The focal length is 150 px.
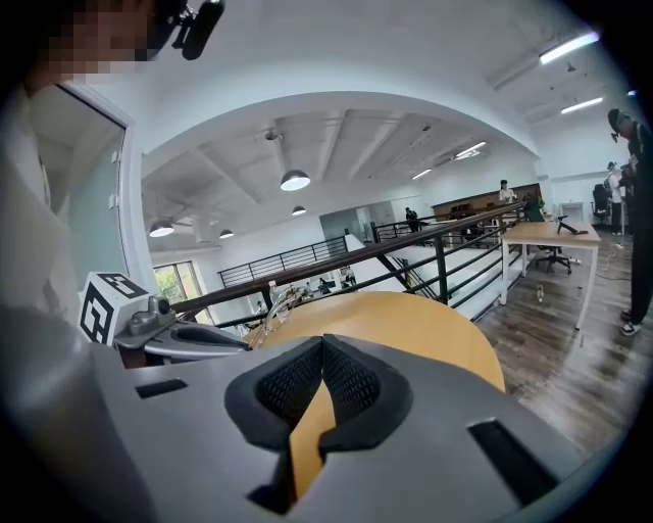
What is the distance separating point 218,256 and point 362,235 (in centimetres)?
682.6

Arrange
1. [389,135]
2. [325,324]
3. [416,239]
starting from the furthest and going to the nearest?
[389,135] → [416,239] → [325,324]

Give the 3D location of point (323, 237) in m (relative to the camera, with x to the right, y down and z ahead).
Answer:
(-0.118, -0.988, 6.914)

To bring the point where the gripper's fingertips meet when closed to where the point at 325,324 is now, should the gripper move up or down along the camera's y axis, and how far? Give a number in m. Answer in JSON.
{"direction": "down", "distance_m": 0.248}

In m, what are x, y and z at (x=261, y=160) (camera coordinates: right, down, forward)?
(-1.819, -2.764, 3.727)

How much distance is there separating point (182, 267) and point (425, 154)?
35.187ft

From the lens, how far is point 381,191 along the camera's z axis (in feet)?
22.146

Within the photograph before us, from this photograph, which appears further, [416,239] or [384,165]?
[384,165]

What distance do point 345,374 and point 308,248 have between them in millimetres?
6956

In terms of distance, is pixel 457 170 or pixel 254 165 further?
pixel 457 170

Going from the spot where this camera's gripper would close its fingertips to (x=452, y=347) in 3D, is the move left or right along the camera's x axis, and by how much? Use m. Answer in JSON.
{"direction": "right", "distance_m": 0.372}

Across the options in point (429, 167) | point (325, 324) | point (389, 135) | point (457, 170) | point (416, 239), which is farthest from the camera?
point (429, 167)

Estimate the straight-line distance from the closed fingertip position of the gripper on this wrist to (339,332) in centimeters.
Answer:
55.5

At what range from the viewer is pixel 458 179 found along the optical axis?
15.688 ft

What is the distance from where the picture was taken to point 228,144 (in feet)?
8.334

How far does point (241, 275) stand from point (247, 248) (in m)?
1.329

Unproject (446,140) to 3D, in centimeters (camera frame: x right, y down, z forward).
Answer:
(416.2, -413.2, 375.8)

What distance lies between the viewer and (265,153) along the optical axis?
347.8 cm

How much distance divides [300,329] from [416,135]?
5.929 m

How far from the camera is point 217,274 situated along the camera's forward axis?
6.523 meters

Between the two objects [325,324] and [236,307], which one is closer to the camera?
[325,324]

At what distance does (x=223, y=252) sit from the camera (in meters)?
6.355

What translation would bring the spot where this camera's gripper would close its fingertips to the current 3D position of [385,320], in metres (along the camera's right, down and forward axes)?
(0.249, 0.198, 0.486)

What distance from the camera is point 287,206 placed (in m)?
6.388

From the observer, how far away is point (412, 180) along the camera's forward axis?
679.0 centimetres

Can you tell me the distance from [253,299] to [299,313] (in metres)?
7.436

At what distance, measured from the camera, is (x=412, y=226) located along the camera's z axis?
196.49 inches
